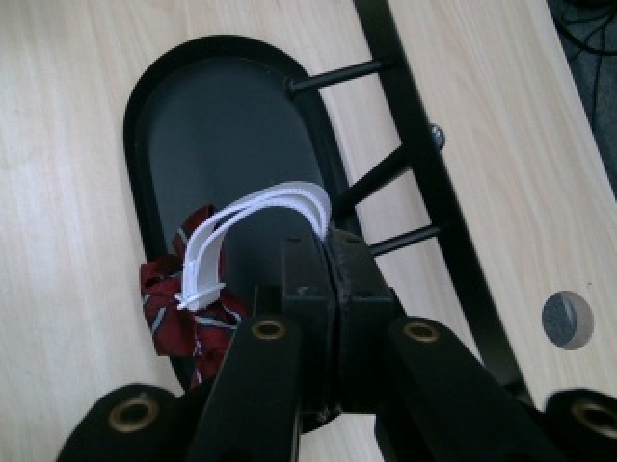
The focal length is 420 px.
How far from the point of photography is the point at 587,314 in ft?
1.261

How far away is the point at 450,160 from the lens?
1.227 feet

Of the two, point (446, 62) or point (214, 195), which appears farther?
point (446, 62)

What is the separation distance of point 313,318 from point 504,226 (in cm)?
34.4

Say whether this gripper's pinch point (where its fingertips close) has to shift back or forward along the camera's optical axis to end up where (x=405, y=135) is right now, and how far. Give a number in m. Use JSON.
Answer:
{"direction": "forward", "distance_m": 0.057}

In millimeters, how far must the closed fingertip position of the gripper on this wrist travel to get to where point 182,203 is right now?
232

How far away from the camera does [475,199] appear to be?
374 millimetres

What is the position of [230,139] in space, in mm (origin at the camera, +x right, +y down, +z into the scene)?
(-63, -74, 335)

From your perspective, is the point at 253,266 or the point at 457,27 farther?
the point at 457,27

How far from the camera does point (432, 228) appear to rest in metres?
0.160

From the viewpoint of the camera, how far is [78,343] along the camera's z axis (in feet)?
0.964

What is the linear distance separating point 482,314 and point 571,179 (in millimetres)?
303

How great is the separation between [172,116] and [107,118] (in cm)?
5.2

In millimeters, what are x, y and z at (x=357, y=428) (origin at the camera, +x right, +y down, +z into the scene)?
(38, 154, 328)

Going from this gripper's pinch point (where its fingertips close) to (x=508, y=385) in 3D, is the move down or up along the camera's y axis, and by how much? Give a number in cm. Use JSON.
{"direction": "down", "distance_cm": 5.1}

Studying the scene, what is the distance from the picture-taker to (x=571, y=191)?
15.54 inches

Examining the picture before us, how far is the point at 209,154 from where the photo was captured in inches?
12.98

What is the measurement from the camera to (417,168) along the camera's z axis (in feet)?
0.554

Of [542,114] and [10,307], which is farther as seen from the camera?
[542,114]

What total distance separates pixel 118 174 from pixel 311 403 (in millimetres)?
291

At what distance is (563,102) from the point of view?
40.6 cm

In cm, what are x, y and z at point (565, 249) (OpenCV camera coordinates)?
(22.6, 1.6, 38.6)

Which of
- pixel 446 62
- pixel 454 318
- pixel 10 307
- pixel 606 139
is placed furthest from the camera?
pixel 606 139

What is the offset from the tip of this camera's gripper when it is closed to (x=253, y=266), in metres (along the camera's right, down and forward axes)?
(-0.044, 0.021, 0.213)

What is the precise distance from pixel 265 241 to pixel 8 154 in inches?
8.15

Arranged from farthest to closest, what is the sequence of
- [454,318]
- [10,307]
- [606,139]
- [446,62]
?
1. [606,139]
2. [446,62]
3. [454,318]
4. [10,307]

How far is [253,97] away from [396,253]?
0.175 meters
